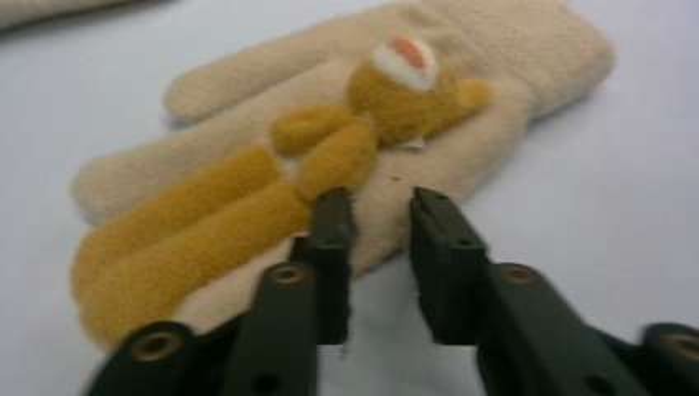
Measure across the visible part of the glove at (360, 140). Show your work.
True span ≈ 19.3 cm
Edges: (83, 242), (611, 49)
Span in pixels = √((611 − 83)² + (242 − 49)²) = 562 px
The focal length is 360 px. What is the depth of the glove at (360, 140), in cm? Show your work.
Depth = focal length × true span / span in pixels = 360 × 19.3 / 562 = 12.4 cm
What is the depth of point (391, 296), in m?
0.108
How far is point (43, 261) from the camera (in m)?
0.113
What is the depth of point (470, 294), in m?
0.071
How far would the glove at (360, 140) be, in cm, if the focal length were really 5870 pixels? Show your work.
Depth = focal length × true span / span in pixels = 5870 × 19.3 / 562 = 201.6 cm
